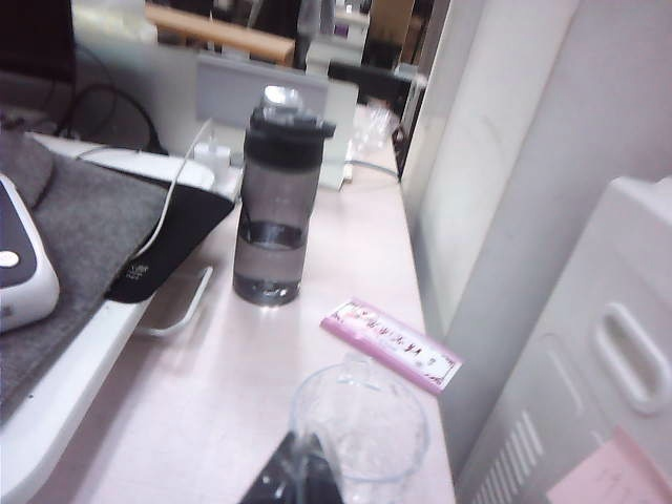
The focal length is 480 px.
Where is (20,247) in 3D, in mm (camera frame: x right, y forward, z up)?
(-212, 313, 4)

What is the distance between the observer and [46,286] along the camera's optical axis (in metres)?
0.306

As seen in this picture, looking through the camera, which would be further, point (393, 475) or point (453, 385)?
point (453, 385)

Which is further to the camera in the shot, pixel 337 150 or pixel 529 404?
pixel 337 150

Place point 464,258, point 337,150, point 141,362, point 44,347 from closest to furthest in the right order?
1. point 44,347
2. point 141,362
3. point 464,258
4. point 337,150

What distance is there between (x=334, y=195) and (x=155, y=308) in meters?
0.367

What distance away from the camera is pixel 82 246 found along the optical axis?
15.02 inches

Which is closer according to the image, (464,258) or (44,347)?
(44,347)

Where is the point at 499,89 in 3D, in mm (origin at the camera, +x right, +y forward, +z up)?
(164, 510, 174)

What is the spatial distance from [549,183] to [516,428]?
24.2cm

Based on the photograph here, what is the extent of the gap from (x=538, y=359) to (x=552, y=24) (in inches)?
11.71

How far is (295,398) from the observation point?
388mm

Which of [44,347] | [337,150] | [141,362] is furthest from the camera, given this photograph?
[337,150]

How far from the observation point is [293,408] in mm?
379

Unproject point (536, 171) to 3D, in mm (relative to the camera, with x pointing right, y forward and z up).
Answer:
(171, 429, 73)

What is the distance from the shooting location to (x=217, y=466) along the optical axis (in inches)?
12.85

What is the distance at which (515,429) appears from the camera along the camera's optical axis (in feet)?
1.560

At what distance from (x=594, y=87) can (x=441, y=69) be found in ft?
1.149

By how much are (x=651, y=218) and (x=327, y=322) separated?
0.281 metres

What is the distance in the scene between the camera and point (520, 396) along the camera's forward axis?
18.76 inches

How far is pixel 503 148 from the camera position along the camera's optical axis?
0.465 meters

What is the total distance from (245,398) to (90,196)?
0.234 m

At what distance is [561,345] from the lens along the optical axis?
0.421 metres
